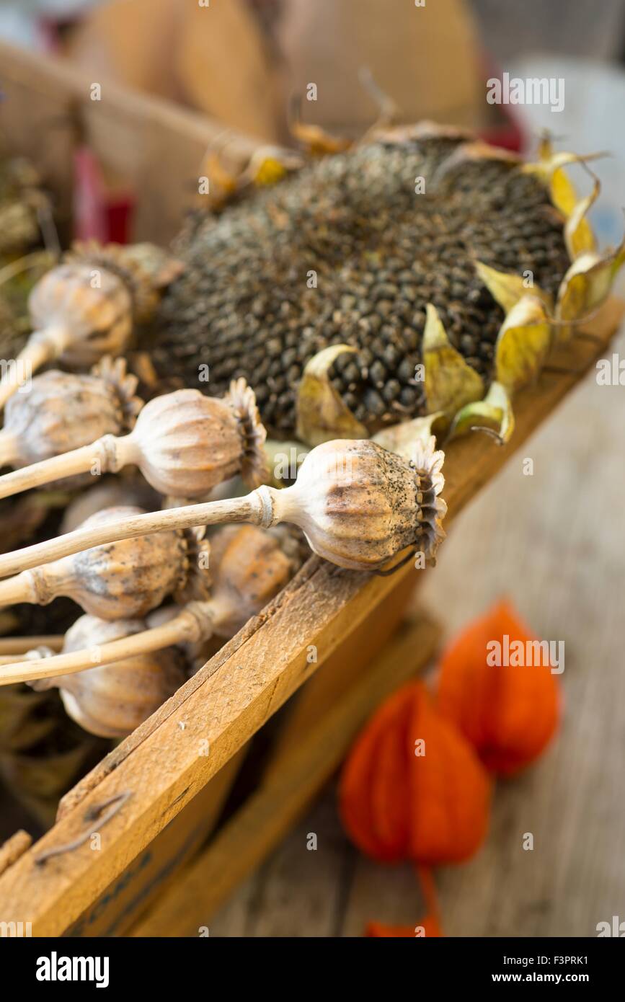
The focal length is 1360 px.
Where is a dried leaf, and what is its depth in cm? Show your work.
Location: (445, 370)
Opposite edges: (427, 303), (459, 409)
Size in the image = √((459 − 427)² + (409 − 303)²) = 111 px
Physical size ≈ 2.9 cm
Depth = focal length × physical size ÷ size in the image = 1360 × 2.9 ÷ 111 = 35.5 cm
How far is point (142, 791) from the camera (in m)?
0.310
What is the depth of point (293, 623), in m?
0.336
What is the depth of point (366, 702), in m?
0.503
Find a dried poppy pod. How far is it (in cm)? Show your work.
Location: (365, 503)
Opposite edges: (275, 505), (444, 501)
Size in the image = √((444 − 275)² + (505 − 501)²) = 169 px
Physical size ≈ 4.1 cm
Depth = focal length × physical size ÷ size in the image = 1360 × 4.1 ÷ 169 = 33.0 cm
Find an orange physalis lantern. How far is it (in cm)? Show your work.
Location: (414, 785)
Opposite edges: (393, 694), (432, 863)
Size in the image = √((432 − 393)² + (863 − 694)²) = 173 px
Physical size ≈ 5.8 cm
Depth = focal length × physical size ÷ size in the image = 1360 × 5.8 ÷ 173 = 45.6 cm
